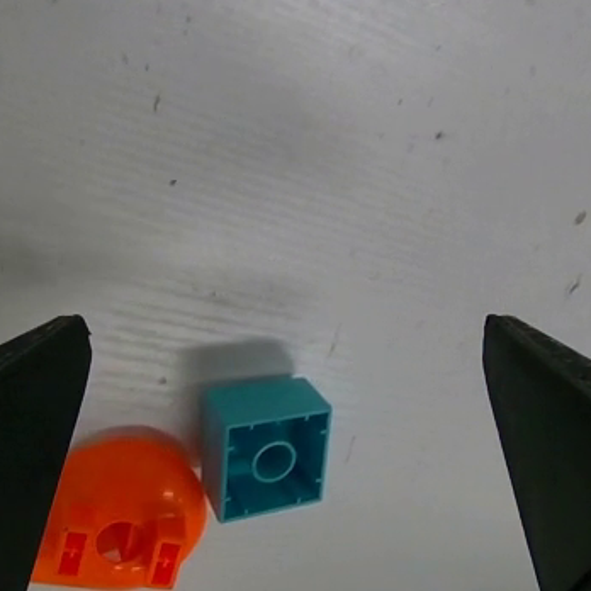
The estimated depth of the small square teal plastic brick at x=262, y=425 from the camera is nineteen centimetres.
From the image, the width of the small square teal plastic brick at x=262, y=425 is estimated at three centimetres.
